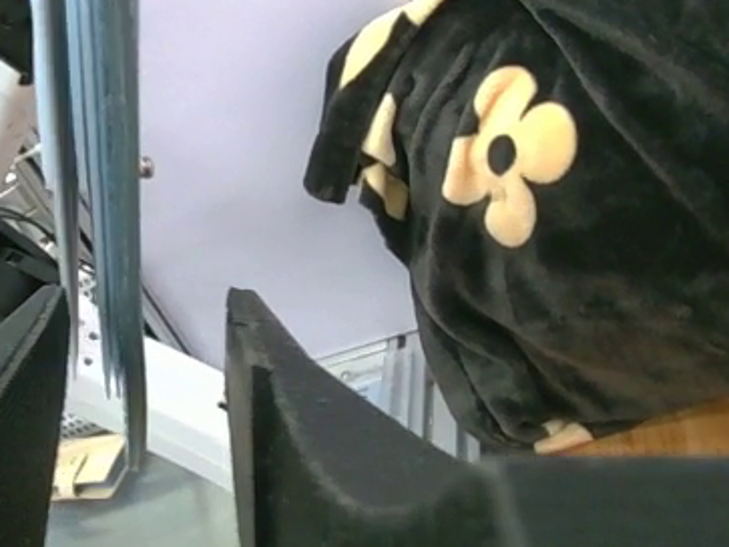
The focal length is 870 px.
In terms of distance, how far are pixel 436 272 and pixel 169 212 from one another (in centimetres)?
30.2

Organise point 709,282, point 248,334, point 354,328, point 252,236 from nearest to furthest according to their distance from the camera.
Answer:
point 248,334
point 709,282
point 252,236
point 354,328

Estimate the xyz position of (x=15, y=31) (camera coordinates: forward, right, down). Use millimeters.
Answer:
(363, -157, -109)

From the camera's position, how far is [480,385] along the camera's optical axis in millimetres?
650

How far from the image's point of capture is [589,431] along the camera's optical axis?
656 mm

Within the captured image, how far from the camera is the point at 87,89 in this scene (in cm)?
10.7

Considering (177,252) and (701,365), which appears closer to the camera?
(701,365)

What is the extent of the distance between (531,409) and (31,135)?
0.446 m

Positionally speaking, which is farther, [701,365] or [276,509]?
[701,365]

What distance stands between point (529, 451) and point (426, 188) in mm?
201

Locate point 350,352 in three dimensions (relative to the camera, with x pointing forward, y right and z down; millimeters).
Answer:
(878, -18, 77)

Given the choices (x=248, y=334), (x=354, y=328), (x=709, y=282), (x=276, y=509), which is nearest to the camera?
(x=276, y=509)

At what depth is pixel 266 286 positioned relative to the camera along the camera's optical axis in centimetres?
85.1

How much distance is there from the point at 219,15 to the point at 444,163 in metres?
0.238

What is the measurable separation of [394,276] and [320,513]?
76.8 cm

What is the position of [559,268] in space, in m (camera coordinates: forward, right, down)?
(0.573, 0.117, -0.005)

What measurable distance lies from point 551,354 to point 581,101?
172mm

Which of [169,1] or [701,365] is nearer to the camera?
[701,365]

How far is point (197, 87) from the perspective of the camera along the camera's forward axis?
733 millimetres

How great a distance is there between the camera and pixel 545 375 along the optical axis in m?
0.631

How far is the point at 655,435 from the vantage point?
647mm

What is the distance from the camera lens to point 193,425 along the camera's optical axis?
510mm

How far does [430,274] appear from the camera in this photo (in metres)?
0.629
